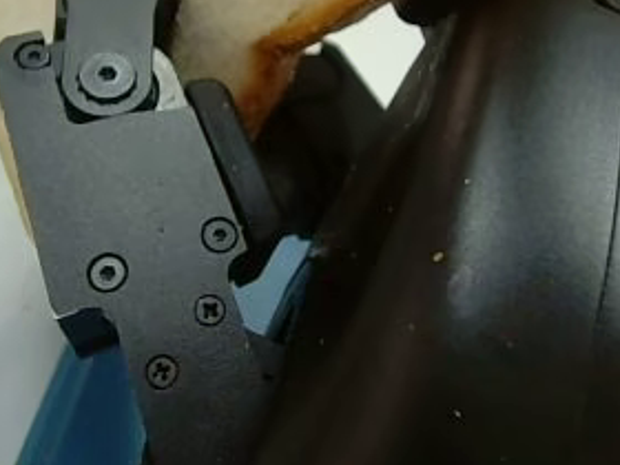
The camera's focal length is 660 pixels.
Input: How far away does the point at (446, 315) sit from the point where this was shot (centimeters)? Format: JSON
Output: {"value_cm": 5.8}
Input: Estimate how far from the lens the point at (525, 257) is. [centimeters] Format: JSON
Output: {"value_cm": 6.1}
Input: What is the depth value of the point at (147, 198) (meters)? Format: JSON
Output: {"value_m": 0.074}
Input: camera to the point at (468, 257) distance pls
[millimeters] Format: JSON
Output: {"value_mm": 60}
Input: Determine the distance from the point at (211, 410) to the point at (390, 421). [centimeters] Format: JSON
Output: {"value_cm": 2.2}
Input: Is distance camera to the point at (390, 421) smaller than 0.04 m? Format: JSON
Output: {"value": false}
